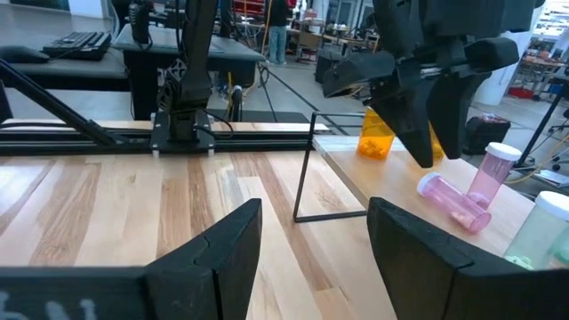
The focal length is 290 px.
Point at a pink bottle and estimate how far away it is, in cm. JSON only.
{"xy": [436, 189], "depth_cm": 28.5}
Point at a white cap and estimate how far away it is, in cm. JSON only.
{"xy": [500, 150], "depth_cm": 26.4}
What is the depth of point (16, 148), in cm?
50.0
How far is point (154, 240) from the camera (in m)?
0.38
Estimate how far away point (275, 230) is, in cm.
43.3
